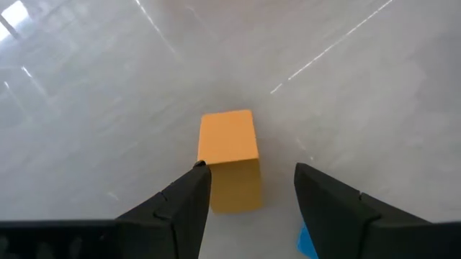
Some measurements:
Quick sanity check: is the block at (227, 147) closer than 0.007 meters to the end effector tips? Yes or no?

No

